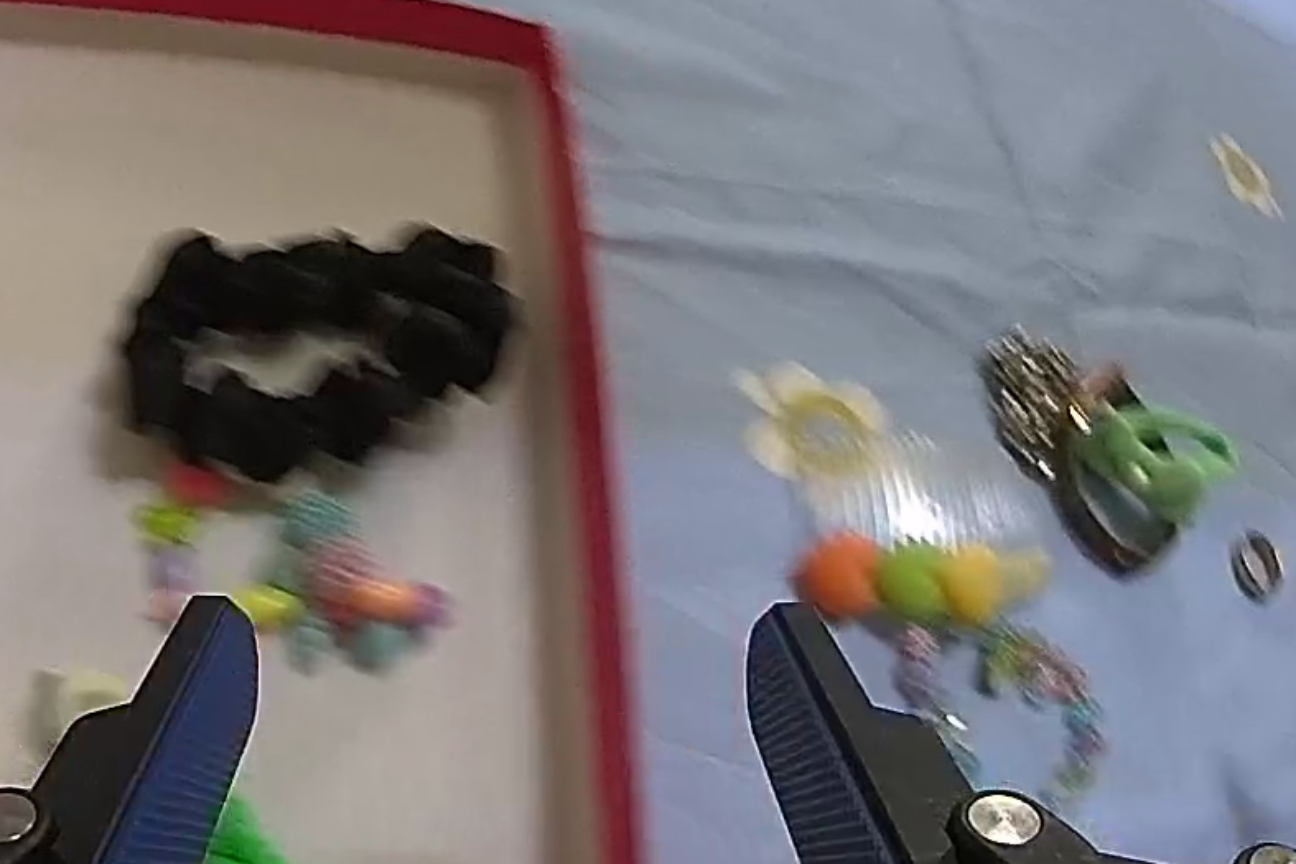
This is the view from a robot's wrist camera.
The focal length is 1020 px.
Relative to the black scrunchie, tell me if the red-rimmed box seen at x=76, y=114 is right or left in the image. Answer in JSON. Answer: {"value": "left"}
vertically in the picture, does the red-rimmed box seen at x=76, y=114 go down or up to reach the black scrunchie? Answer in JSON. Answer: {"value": "down"}
